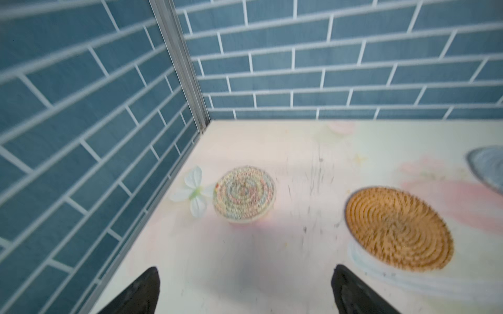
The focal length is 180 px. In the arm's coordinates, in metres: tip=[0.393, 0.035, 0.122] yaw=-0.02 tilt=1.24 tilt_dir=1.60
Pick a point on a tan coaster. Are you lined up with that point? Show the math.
Tan coaster: pixel (395, 225)
Spot straight below the gripper: (261, 312)
Error right in the picture ≈ 0.174 m
Error up in the picture ≈ 0.076 m
Picture right, in the arm's axes = (cos(yaw), sin(yaw)) = (cos(-0.02), sin(-0.02)) = (1.000, -0.020)
Picture up, in the arm's axes = (-sin(yaw), cos(yaw)) = (0.020, 1.000)
Move = error right × picture right + error up × picture up = 0.174 × (1.000, -0.020) + 0.076 × (0.020, 1.000) = (0.176, 0.073) m
Goal = tip + move = (0.393, 0.035) + (0.176, 0.073) = (0.569, 0.108) m
Length of the move = √(0.176² + 0.073²) = 0.191 m
Lined up (within 0.02 m)? 0.191 ≥ 0.02, so no
